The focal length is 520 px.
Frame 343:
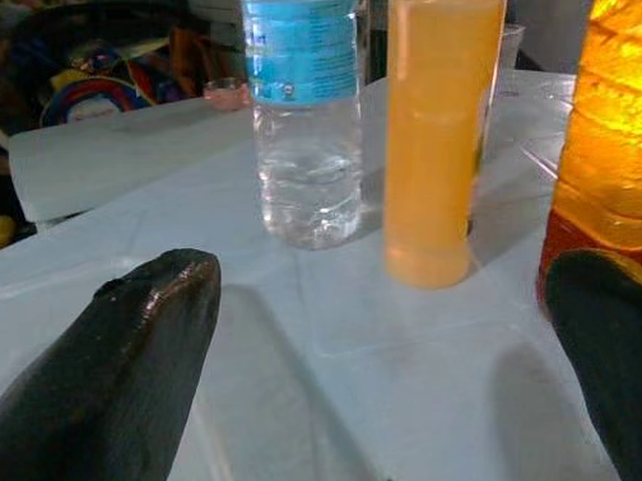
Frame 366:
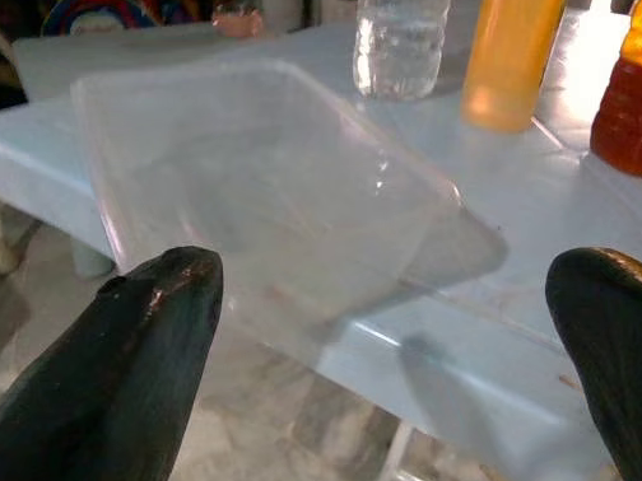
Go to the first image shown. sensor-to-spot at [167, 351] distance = 7.6 centimetres
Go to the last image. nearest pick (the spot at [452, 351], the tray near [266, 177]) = the spot at [452, 351]
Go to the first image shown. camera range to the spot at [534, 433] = 19.5 centimetres
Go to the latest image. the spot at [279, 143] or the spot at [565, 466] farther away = the spot at [279, 143]
